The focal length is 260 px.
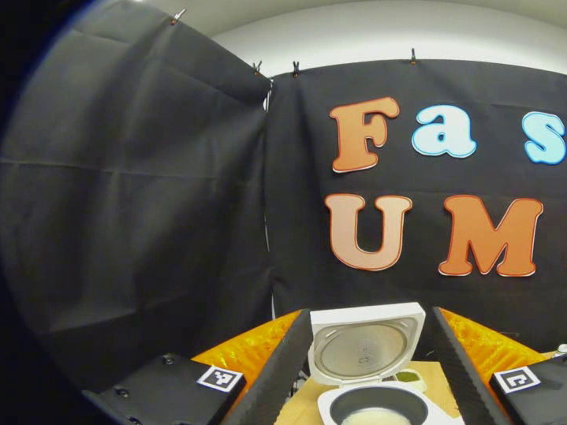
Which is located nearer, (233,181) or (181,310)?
(181,310)

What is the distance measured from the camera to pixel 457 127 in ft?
2.16

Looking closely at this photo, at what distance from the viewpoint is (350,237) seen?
2.857 ft

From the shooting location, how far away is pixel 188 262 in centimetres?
77.6

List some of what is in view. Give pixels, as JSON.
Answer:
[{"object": "dark inner pot", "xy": [378, 412]}]

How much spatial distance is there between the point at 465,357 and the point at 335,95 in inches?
41.35

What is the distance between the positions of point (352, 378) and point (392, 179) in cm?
70.4

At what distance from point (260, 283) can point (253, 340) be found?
1.00 meters

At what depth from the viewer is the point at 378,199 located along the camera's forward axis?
0.81 metres

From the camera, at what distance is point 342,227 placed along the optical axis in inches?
34.86

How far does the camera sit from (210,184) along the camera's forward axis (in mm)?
872

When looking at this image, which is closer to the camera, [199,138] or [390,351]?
[390,351]

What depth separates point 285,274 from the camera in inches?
41.75

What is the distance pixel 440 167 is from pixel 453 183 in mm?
76

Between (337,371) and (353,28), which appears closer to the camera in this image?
(337,371)

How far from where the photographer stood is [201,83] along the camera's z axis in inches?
30.88

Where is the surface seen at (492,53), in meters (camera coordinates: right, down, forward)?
(0.773, -0.783, 0.568)

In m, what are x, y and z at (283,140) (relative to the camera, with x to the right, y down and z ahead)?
(-0.014, -0.342, 1.044)
